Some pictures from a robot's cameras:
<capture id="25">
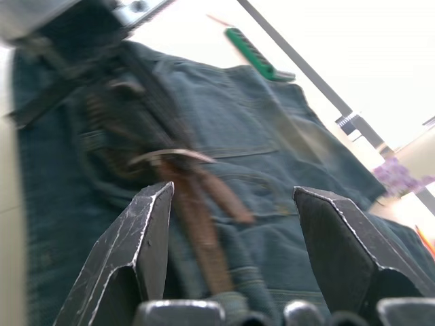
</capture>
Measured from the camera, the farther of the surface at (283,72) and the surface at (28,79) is the surface at (283,72).
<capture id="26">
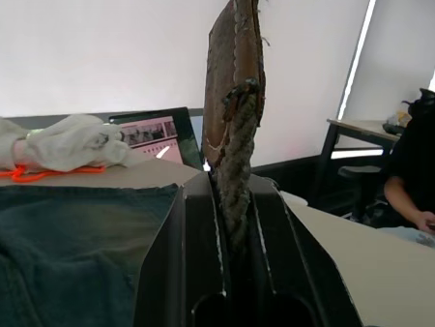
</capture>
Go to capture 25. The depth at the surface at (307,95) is 22.6 in.
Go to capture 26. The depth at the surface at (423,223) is 43.1 in.
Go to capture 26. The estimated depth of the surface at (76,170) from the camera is 22.8 in.
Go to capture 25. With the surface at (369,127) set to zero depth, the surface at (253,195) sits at -17.5 in.
